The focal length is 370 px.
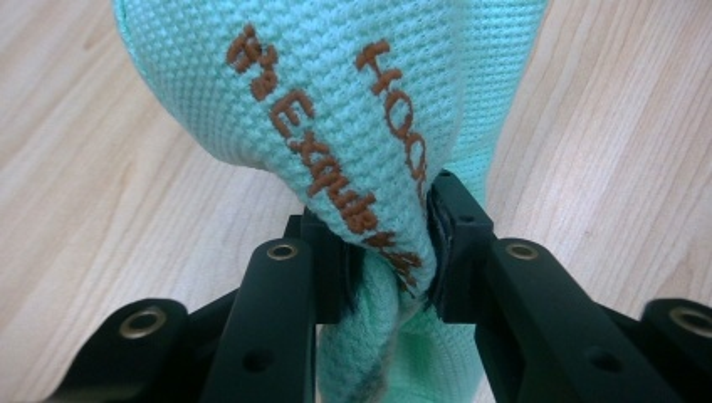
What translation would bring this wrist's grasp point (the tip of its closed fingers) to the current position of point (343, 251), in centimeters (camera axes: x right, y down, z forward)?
(-1.3, 1.0, -2.6)

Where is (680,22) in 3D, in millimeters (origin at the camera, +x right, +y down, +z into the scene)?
(156, -86, 174)

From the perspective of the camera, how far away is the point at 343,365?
8.7 centimetres

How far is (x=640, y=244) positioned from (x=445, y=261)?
118 millimetres

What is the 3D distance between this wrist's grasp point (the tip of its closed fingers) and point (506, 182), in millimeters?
75

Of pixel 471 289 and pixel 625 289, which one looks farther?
pixel 625 289

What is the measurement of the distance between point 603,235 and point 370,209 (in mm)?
130

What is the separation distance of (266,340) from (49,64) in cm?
21.9

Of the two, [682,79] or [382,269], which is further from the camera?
[682,79]

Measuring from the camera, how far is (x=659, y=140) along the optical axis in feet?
0.527

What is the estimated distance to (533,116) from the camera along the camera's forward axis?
0.547 feet

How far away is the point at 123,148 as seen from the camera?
17.4 centimetres

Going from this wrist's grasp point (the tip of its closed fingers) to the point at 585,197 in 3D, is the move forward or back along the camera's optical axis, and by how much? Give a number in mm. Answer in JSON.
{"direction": "forward", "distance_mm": 45}

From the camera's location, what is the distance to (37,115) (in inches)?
7.15

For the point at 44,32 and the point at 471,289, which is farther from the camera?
the point at 44,32

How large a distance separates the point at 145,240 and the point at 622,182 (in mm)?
212

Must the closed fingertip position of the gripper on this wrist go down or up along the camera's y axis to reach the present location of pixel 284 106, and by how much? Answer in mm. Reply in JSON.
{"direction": "up", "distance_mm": 18}

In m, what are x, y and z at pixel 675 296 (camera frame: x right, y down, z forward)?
(0.128, 0.038, 0.145)

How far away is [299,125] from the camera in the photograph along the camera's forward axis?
6.3 centimetres

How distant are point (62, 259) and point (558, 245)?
21.7 centimetres

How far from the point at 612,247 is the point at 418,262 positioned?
0.376 ft

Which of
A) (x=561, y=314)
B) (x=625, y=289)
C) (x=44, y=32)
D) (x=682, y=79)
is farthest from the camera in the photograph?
(x=44, y=32)

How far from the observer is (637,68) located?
0.557 feet

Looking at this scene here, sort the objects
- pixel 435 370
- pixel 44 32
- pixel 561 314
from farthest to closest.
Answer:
pixel 44 32 > pixel 435 370 > pixel 561 314

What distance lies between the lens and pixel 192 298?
15.4 centimetres

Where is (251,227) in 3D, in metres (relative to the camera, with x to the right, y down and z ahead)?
(-0.046, 0.011, 0.160)

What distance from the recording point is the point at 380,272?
0.293ft
